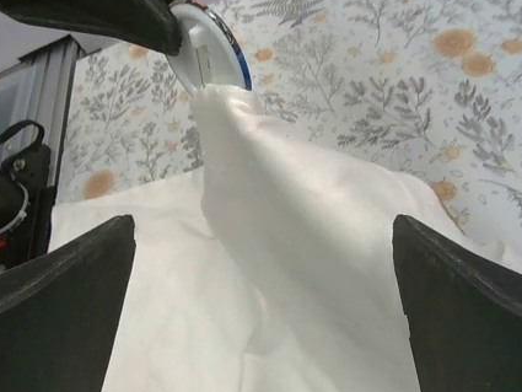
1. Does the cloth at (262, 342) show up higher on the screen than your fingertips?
No.
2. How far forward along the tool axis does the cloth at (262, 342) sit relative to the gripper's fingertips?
I'd say 5.2 cm.
